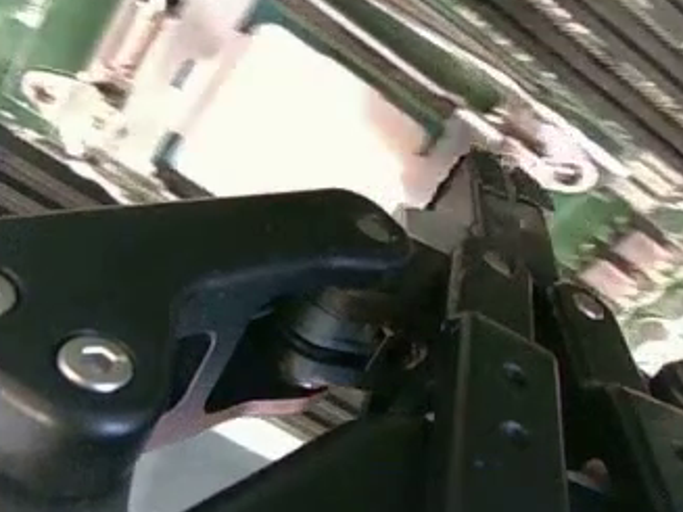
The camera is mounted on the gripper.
For this photo, is pixel (x=399, y=329) or pixel (x=667, y=312) closer to the camera?
Options: pixel (x=399, y=329) | pixel (x=667, y=312)
-> pixel (x=399, y=329)
For this photo, is pixel (x=216, y=40) or pixel (x=105, y=197) closer to the camera?
Options: pixel (x=105, y=197) | pixel (x=216, y=40)
-> pixel (x=216, y=40)
For this photo, is pixel (x=318, y=337) or pixel (x=212, y=450) closer to the camera?
Options: pixel (x=212, y=450) | pixel (x=318, y=337)
-> pixel (x=318, y=337)
Camera distance of pixel (x=291, y=237)?
Options: 69 mm | 101 mm
-> 101 mm
What's the spatial distance between pixel (x=216, y=40) and pixel (x=318, y=337)?
Options: 71 mm | 115 mm | 187 mm | 302 mm
-> 71 mm
